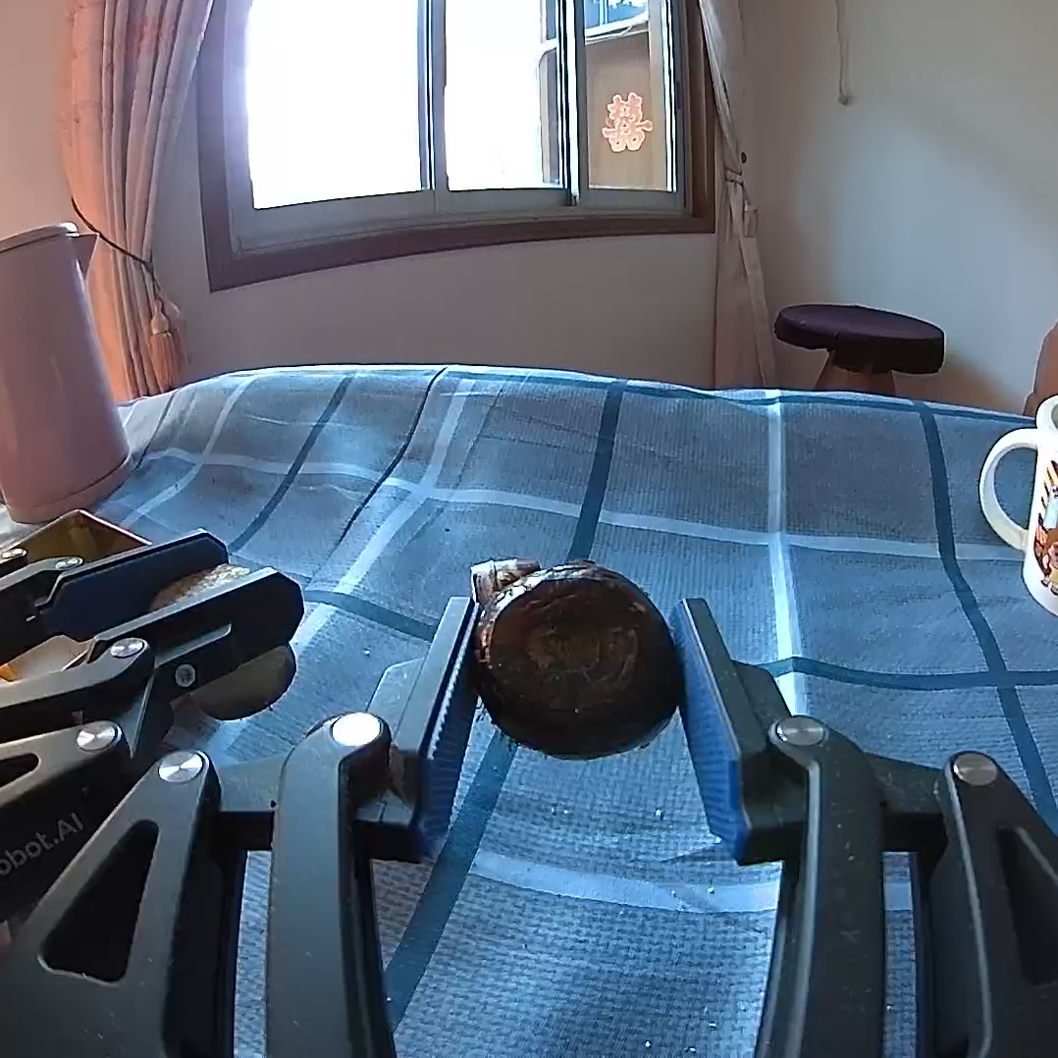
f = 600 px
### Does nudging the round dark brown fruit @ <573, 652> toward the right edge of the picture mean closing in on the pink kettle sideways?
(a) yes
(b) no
b

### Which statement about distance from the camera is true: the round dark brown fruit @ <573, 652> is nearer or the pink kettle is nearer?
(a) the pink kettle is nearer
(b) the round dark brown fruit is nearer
b

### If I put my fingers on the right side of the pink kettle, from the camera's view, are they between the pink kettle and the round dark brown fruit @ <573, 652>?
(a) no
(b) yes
b

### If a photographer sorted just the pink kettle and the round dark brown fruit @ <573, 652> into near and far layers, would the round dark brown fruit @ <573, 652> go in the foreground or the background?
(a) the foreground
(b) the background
a

